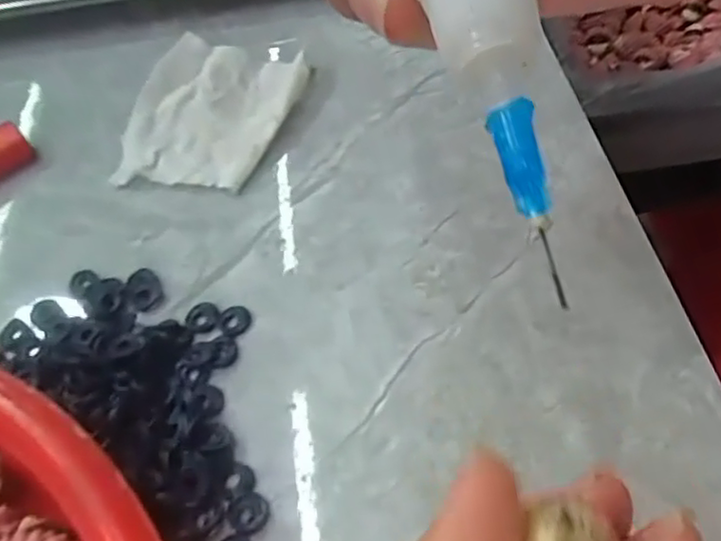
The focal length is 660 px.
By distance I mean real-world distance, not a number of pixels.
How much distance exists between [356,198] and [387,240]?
0.021 meters

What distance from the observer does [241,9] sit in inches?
10.43

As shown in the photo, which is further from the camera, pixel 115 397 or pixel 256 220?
pixel 256 220

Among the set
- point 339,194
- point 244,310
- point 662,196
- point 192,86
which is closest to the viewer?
point 244,310

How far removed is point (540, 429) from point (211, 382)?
0.084 m

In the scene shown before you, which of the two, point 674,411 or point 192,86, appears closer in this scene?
point 674,411

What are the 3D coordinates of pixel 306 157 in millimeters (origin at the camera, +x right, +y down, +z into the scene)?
(-18, -37, 215)

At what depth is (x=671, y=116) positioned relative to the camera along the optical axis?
392mm

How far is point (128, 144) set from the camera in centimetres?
23.0

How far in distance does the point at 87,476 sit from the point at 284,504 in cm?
4.4

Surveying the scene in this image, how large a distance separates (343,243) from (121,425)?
0.078 m

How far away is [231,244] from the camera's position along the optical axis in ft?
0.653

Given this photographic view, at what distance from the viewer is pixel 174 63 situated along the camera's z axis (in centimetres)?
24.2

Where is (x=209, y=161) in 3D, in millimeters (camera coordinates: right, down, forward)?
(-50, -36, 217)

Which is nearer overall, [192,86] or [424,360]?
[424,360]

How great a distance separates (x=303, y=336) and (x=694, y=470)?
0.323ft

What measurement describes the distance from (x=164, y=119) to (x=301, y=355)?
0.111 m

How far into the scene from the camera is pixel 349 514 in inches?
5.83

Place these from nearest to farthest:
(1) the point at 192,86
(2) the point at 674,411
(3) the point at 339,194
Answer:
(2) the point at 674,411, (3) the point at 339,194, (1) the point at 192,86

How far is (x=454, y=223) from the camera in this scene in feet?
0.632

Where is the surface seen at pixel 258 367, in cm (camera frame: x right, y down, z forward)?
(-2.7, 2.6, 17.4)

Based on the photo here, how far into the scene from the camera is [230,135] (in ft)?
0.730

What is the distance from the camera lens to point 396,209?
19.9cm
